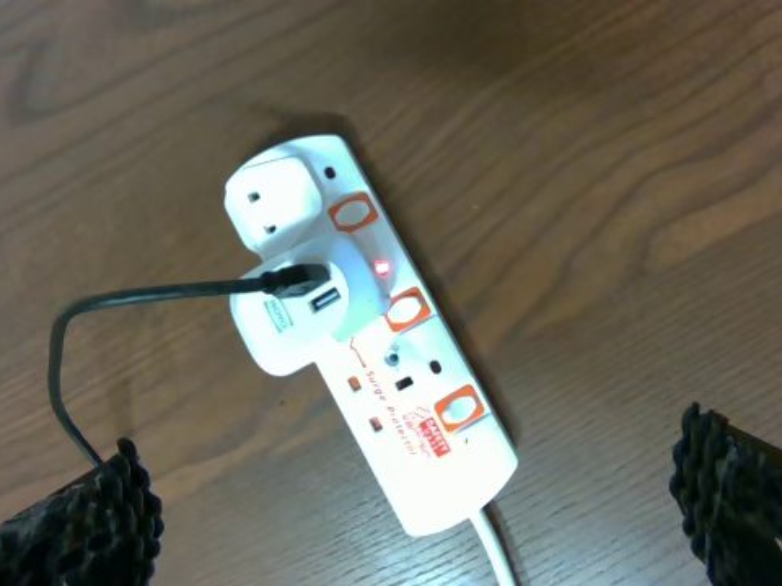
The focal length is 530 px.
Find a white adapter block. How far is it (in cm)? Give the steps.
Location: (300, 202)
Edge pixels: (250, 159), (453, 525)
Span in the image = sqrt((453 - 250)**2 + (525 - 159)**2) = 419 px
Physical span ~ 20.9 cm
Distance from the camera = focal length * physical span / span in the image = 530 * 20.9 / 419 = 26.4 cm
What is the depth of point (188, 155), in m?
0.306
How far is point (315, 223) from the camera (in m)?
0.260
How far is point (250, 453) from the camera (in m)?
0.299
